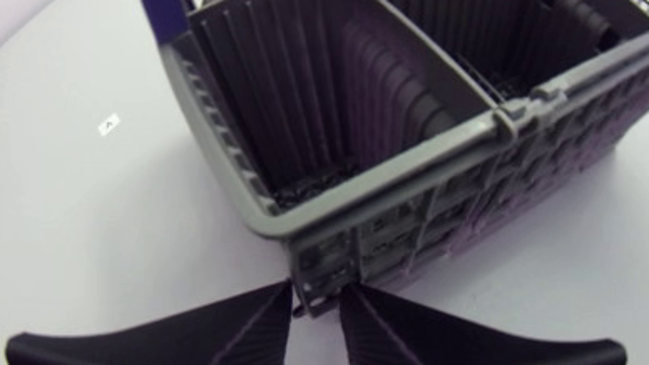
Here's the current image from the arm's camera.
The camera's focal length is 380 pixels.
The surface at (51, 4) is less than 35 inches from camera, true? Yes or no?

yes

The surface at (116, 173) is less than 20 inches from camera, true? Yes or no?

yes

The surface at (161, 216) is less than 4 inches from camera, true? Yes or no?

no

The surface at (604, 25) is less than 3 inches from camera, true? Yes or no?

no

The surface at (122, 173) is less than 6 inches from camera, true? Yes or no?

no

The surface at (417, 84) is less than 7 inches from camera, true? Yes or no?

yes

